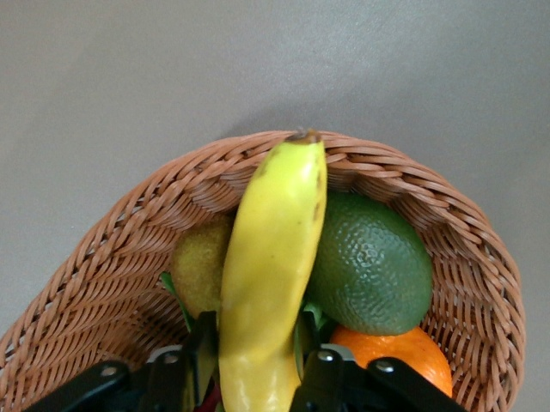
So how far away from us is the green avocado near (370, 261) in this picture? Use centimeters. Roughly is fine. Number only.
15
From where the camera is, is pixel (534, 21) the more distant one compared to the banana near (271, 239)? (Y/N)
Y
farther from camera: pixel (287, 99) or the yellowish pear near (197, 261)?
pixel (287, 99)
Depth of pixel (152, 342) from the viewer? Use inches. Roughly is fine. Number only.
9
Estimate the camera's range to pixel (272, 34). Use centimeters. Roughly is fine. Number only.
20
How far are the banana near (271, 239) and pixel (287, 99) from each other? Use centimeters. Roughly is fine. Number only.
12
